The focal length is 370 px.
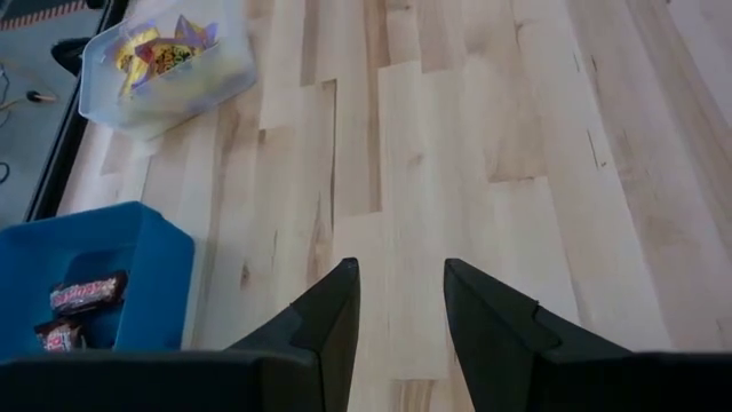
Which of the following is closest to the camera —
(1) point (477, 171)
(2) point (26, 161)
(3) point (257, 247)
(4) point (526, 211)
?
(4) point (526, 211)

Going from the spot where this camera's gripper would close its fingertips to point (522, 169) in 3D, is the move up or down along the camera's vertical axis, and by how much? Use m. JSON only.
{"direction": "up", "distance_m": 0.050}

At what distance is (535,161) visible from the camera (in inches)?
11.22

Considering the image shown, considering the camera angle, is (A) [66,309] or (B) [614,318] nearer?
(B) [614,318]

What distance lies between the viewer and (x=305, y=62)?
404 mm

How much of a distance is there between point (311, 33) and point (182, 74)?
14.7 cm

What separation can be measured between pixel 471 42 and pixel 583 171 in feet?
0.53

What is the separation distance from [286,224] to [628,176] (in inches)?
10.68

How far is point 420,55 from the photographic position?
1.180 ft

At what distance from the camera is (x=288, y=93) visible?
0.40m

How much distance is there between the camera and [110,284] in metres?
0.34

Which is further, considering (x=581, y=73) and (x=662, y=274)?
(x=581, y=73)

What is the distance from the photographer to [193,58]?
1.207ft

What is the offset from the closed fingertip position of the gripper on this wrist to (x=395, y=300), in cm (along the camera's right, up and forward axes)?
(0.9, -4.9, 17.0)

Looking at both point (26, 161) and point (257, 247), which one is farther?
point (26, 161)

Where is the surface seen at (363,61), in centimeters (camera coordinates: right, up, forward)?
(-0.6, 15.2, 37.9)

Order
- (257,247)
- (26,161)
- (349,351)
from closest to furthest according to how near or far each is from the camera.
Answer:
(349,351)
(257,247)
(26,161)

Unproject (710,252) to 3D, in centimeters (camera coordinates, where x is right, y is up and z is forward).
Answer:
(21.4, -2.7, 22.9)

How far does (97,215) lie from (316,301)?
33.9 centimetres

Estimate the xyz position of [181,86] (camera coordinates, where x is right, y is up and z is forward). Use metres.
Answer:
(-0.198, 0.130, 0.388)

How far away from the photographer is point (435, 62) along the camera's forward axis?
1.152 ft

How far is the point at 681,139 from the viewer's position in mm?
259

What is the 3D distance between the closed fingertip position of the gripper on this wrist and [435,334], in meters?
0.17

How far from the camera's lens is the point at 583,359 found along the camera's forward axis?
0.05 meters

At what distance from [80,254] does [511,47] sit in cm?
48.4

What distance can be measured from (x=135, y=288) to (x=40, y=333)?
0.15 meters

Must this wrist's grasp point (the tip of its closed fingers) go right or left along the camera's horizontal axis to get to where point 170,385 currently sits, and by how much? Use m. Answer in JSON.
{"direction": "left", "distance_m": 0.029}
